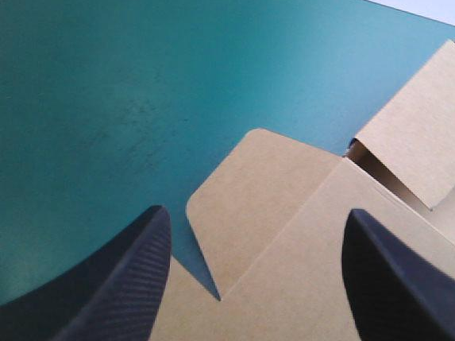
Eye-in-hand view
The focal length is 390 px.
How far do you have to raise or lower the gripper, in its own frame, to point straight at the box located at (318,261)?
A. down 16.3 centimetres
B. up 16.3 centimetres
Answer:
A. down 16.3 centimetres
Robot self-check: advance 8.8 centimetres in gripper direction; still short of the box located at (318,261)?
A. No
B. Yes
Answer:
B. Yes
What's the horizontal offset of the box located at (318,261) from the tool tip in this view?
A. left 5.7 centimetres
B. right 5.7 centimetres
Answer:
B. right 5.7 centimetres
